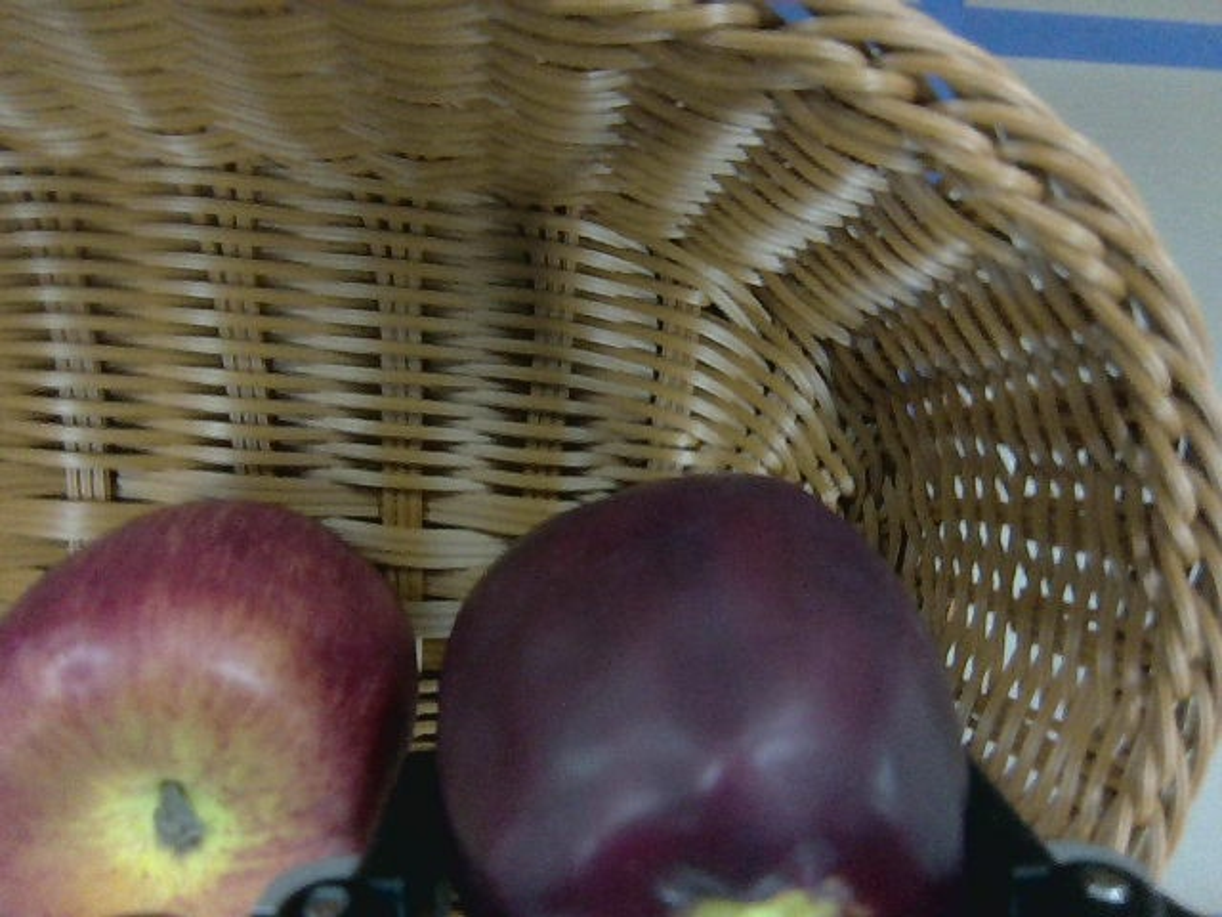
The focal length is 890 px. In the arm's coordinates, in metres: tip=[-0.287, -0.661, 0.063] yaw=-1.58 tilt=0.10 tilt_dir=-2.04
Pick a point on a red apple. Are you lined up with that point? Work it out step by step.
Red apple: pixel (210, 669)
Where the gripper would land: (645, 669)
Gap right in the image ≈ -0.073 m
Gap up in the image ≈ 0.031 m
Image right, in the arm's axes = (cos(yaw), sin(yaw)) = (cos(-1.58), sin(-1.58)) = (-0.009, -1.000)
Image up, in the arm's axes = (-sin(yaw), cos(yaw)) = (1.000, -0.009)
Move = gap right × image right + gap up × image up = -0.073 × (-0.009, -1.000) + 0.031 × (1.000, -0.009) = (0.032, 0.073) m
Goal = tip + move = (-0.287, -0.661) + (0.032, 0.073) = (-0.255, -0.588) m
Length of the move = √(0.032² + 0.073²) = 0.080 m
Lined up (within 0.02 m)? 0.080 ≥ 0.02, so no
